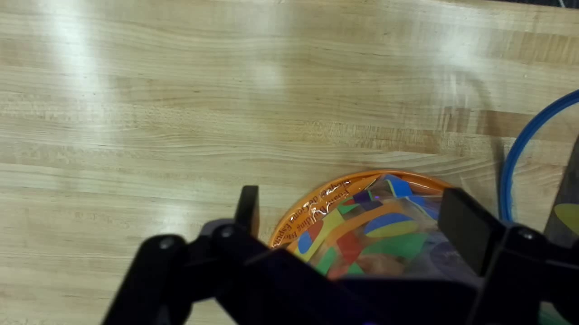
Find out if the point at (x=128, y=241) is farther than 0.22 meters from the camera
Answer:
Yes
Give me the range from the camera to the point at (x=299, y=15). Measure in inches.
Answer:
Approximately 12.3 inches.
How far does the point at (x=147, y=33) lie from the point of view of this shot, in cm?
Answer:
Roughly 31.7 centimeters from the viewpoint.
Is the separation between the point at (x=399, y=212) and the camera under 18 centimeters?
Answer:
No
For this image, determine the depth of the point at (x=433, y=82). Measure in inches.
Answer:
The point at (x=433, y=82) sits about 13.1 inches away.
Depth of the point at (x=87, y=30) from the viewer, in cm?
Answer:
I'd estimate 31.6 centimeters.
